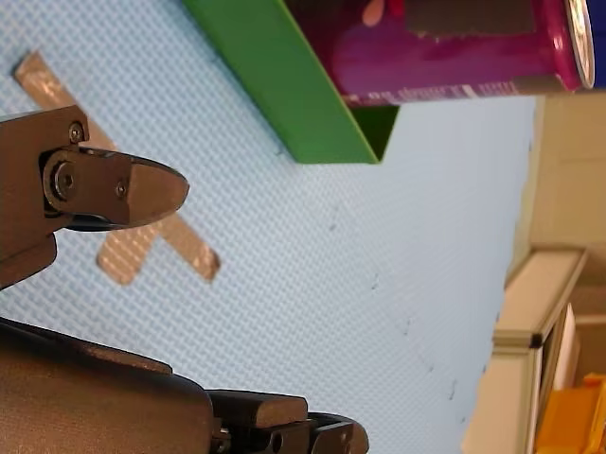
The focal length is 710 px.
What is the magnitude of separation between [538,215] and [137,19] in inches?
66.40

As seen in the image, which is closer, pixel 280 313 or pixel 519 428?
pixel 280 313

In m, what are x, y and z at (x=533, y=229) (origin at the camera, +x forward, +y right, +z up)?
(1.747, 0.695, -0.084)

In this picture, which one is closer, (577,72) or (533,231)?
(577,72)

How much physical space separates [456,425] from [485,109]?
0.896 feet

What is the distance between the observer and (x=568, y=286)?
58.10 inches

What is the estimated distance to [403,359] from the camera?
17.13 inches

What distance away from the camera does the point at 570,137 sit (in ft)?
5.891

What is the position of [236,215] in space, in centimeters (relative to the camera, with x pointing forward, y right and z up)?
(30.6, -1.8, -0.7)

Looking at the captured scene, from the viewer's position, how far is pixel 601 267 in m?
1.619

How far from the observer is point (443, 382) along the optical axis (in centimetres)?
49.2

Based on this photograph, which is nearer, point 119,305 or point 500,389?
point 119,305

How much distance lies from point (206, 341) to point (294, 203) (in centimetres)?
8.8

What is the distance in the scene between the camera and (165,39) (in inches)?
10.69

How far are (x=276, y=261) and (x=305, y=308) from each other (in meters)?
0.035

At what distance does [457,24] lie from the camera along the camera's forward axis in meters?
0.247

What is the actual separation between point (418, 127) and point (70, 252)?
0.948ft

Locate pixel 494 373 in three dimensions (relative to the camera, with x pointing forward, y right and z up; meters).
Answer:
(1.276, 0.438, -0.353)

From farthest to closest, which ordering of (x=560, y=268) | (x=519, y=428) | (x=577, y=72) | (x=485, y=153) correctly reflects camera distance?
(x=560, y=268), (x=519, y=428), (x=485, y=153), (x=577, y=72)

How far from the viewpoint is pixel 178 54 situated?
278mm

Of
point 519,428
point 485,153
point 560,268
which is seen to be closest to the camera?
point 485,153

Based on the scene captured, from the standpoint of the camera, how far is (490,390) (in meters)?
1.276

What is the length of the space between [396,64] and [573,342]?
1.494 meters
